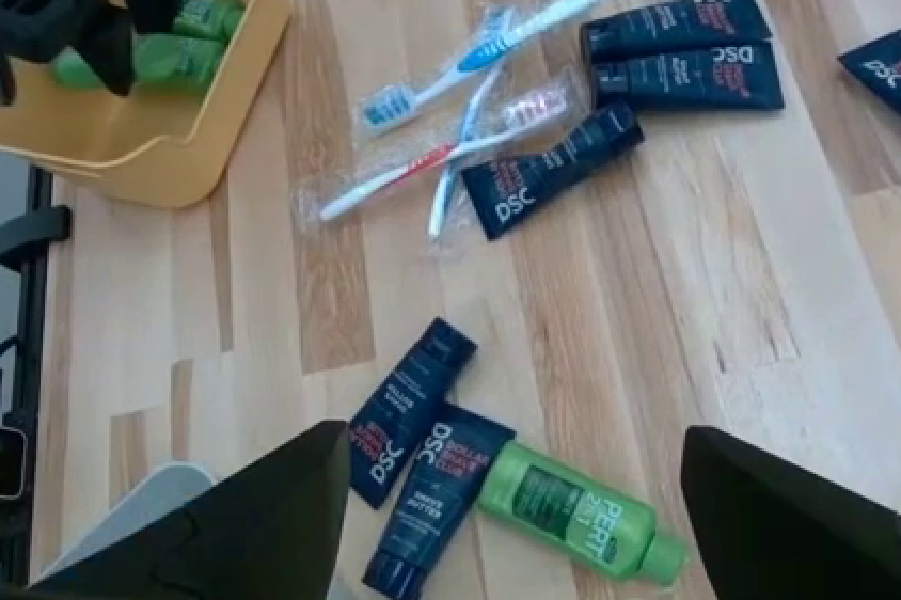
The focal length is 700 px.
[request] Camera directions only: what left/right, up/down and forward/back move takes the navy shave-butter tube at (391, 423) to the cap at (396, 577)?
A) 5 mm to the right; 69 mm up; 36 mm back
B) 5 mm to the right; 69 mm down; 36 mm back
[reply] B
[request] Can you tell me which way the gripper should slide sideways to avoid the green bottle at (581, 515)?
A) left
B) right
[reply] A
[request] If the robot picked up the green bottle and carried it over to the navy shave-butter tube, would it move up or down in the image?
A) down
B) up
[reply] B
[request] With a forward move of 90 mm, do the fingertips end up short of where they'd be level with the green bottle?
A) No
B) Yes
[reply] B
